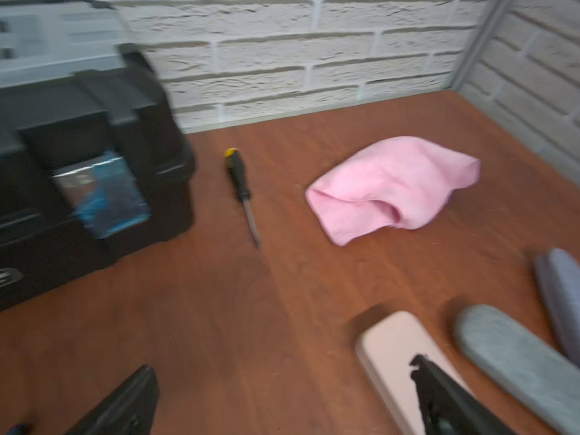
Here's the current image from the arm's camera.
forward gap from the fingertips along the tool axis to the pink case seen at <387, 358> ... 11 cm.
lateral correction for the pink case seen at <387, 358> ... Right.
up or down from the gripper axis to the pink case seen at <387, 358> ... Down.
